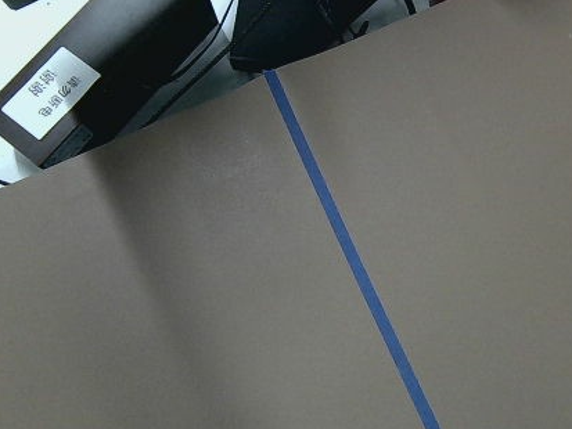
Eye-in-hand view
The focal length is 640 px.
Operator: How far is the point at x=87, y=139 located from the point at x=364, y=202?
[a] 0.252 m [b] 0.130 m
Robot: [a]
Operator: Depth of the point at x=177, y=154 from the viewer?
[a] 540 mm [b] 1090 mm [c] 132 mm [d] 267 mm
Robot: [a]
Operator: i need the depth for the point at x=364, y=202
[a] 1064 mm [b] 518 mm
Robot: [b]
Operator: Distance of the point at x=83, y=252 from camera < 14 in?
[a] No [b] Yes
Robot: [a]
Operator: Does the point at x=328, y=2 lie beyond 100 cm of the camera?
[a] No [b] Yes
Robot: [a]
